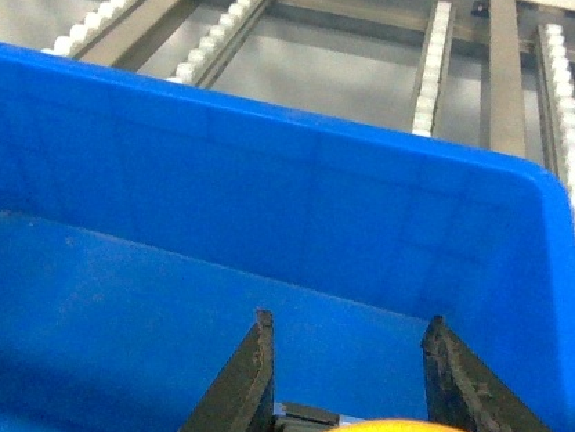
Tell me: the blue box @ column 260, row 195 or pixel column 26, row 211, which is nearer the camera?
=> The blue box @ column 260, row 195.
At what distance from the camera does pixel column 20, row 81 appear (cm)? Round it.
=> 37 centimeters.
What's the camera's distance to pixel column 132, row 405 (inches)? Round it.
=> 14 inches.
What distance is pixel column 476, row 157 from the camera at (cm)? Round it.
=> 32 centimeters.
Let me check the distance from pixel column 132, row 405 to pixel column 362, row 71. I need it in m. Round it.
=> 0.72 meters.
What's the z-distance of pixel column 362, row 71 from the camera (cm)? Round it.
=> 94 centimeters.
